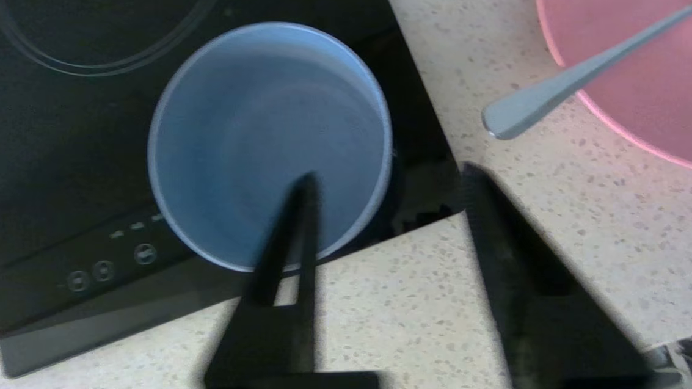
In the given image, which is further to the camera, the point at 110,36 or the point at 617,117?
the point at 110,36

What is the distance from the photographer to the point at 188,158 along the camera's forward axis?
0.213 meters

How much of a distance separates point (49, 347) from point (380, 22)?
0.288 m

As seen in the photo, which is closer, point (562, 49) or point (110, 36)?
point (562, 49)

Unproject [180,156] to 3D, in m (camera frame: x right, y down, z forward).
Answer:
(-0.085, -0.019, 0.208)

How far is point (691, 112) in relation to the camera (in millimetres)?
185

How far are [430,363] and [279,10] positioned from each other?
0.226 m

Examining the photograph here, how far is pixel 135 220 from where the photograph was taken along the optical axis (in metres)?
0.251

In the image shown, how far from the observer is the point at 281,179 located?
0.231m

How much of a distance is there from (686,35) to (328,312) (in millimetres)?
239

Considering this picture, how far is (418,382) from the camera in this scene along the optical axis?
0.690ft

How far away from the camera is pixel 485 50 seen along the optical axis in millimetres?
223

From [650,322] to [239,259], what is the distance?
8.10 inches

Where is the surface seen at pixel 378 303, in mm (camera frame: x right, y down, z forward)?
(18, 61, 220)

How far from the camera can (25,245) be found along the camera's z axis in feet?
0.862

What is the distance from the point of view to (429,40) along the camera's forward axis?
0.231 meters

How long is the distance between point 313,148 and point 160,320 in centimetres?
13.8

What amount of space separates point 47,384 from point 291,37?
0.262m

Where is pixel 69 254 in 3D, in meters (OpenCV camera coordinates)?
(-0.176, 0.039, 0.257)

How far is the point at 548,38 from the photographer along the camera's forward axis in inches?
7.67
